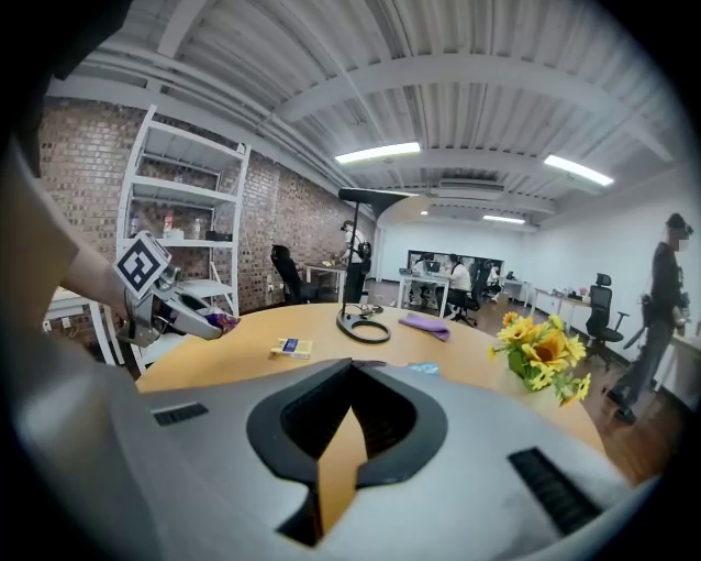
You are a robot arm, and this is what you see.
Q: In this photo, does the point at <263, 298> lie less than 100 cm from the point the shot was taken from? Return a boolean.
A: False
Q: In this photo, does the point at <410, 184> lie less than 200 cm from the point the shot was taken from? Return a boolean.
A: False
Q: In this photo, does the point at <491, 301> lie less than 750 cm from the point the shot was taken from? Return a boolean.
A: True
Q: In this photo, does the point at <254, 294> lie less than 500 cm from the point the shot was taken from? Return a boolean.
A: True
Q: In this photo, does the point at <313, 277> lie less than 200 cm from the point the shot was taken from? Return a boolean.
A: False
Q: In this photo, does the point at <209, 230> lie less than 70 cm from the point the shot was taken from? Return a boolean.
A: False
